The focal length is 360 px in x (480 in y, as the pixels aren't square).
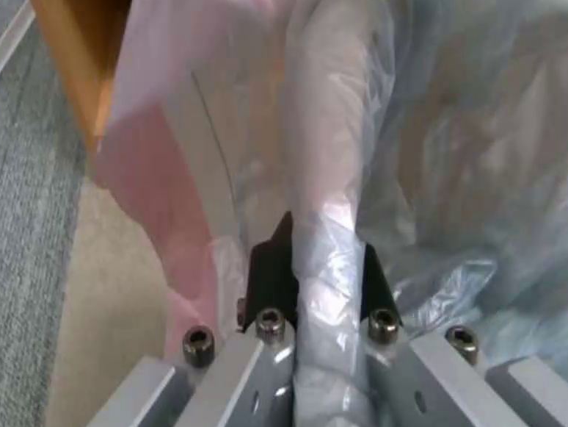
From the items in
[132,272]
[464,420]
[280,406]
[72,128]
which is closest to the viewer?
[464,420]

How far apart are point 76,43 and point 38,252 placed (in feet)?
0.604

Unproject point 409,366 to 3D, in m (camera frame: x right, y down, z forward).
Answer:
(0.030, 0.028, 0.087)

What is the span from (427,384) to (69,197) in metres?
0.472

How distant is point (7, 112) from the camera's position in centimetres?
48.9

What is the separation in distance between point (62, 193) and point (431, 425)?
48.0cm

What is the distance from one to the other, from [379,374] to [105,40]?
0.481m

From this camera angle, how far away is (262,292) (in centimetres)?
11.2

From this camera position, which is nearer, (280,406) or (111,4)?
(280,406)

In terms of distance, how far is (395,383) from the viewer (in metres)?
0.092

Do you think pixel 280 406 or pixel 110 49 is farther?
pixel 110 49

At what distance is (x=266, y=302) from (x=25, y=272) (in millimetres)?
405

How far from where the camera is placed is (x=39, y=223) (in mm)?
421

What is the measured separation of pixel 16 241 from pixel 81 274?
0.088 m

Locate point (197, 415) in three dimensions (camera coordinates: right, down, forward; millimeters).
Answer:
(-17, 30, 71)

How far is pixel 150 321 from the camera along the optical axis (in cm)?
38.0

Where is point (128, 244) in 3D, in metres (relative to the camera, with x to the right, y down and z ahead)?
(-0.184, 0.027, 0.418)

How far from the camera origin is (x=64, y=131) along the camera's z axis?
1.587 feet

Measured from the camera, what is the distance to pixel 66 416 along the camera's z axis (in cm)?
33.5

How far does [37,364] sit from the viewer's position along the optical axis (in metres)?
0.354

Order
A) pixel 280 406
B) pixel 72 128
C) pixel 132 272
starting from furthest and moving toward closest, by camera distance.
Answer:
1. pixel 72 128
2. pixel 132 272
3. pixel 280 406

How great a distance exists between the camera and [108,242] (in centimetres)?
41.8

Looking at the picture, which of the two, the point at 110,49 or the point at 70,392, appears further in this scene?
the point at 110,49
